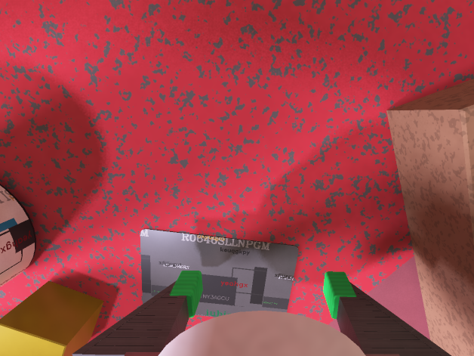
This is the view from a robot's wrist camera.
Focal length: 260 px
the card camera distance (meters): 0.15
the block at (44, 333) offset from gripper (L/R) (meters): 0.10 to the left
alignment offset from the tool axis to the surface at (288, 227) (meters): 0.01 to the right and 0.02 up
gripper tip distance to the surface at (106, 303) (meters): 0.10
